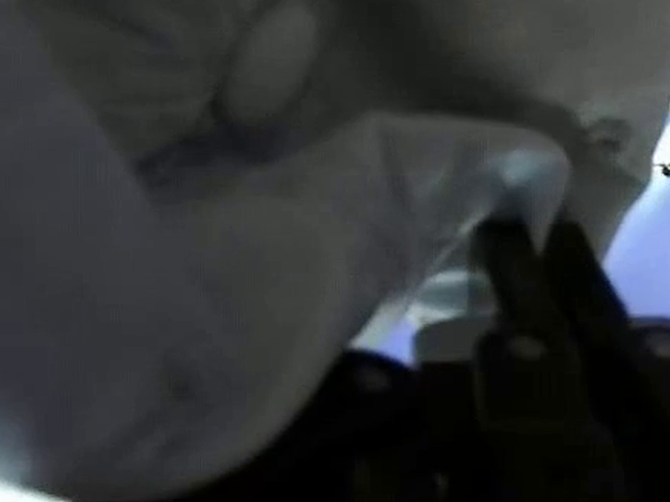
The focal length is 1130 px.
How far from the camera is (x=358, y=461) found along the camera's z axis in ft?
0.376

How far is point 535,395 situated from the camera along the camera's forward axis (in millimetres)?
113

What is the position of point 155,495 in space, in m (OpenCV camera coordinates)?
(-0.016, 0.021, 0.101)

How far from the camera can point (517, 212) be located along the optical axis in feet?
0.535

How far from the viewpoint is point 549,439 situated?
0.103m

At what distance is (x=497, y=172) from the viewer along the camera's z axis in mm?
160

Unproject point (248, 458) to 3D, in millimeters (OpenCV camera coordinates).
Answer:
(-8, 19, 107)

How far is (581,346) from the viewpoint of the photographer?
0.132 metres

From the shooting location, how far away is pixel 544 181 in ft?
0.530

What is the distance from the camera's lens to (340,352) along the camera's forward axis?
0.122m

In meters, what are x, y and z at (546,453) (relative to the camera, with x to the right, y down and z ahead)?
(0.019, 0.018, 0.101)

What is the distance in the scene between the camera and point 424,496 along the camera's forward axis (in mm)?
126
